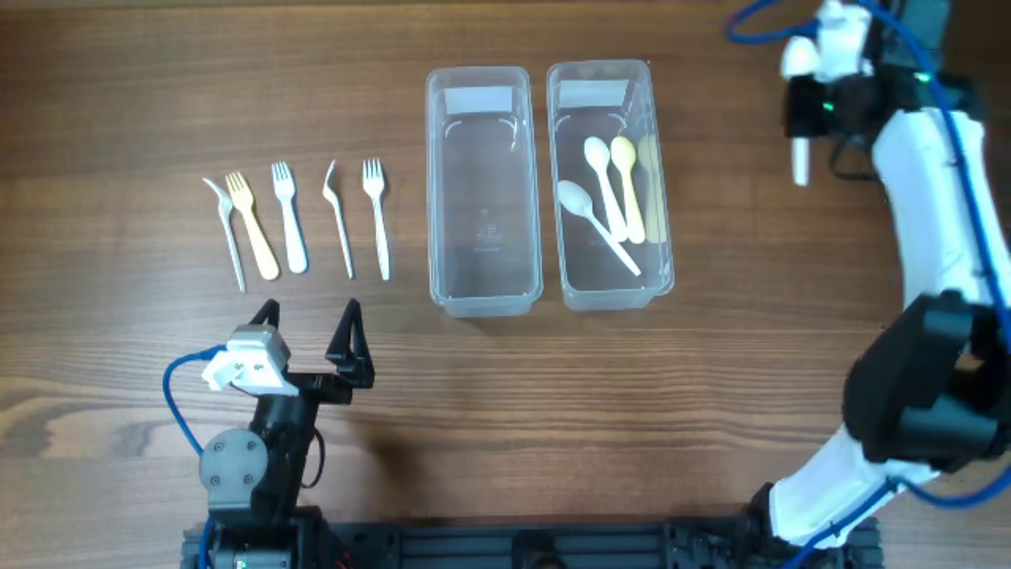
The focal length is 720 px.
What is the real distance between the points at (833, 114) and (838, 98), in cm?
1.5
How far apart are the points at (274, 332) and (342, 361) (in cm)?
12.7
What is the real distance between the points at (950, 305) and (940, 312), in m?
0.007
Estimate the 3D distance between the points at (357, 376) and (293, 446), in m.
0.09
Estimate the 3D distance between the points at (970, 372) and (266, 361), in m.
0.58
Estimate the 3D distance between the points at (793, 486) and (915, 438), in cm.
18.5
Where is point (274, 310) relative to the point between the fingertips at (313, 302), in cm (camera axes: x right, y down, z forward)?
-4.5, 0.9, 1.3
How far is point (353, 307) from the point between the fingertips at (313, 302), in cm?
5.3
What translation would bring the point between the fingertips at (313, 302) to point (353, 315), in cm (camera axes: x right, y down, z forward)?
4.7, 1.2, -2.9
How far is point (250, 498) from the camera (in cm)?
57.5
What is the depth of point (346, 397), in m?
0.71
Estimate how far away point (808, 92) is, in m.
0.75
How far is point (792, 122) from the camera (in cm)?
75.6
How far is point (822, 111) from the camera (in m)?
0.73
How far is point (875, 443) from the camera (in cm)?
51.0
